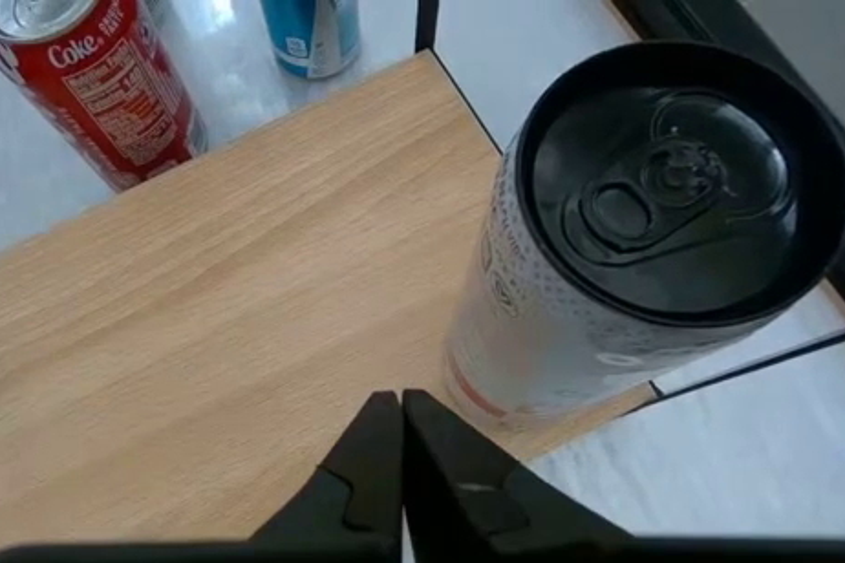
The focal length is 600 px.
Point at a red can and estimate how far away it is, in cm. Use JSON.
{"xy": [75, 48], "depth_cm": 22.3}
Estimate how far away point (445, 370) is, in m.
0.244
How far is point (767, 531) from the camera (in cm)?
26.5
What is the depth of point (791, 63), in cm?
32.4
